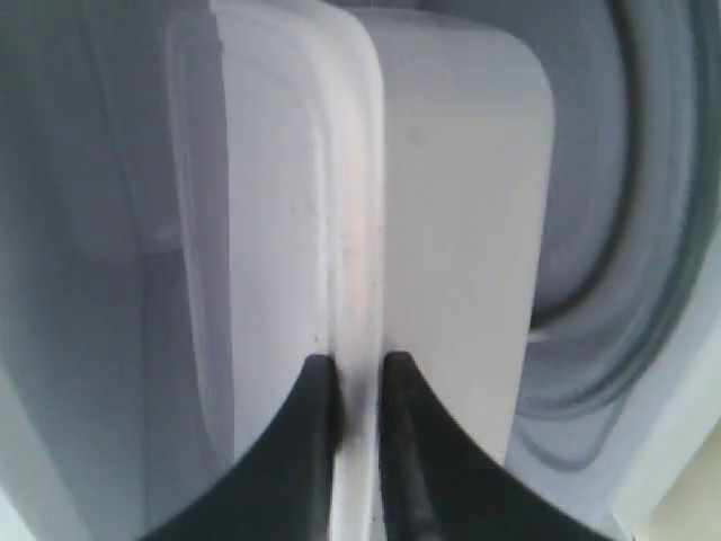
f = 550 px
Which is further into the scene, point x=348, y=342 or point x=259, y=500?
Point x=348, y=342 is deeper.
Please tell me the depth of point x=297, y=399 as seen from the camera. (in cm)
I'd estimate 9.5 cm.
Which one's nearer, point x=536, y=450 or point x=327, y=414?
Point x=327, y=414 is in front.
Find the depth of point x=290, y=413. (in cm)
It's 9.0 cm away.
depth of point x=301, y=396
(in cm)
It's about 9.5 cm away.
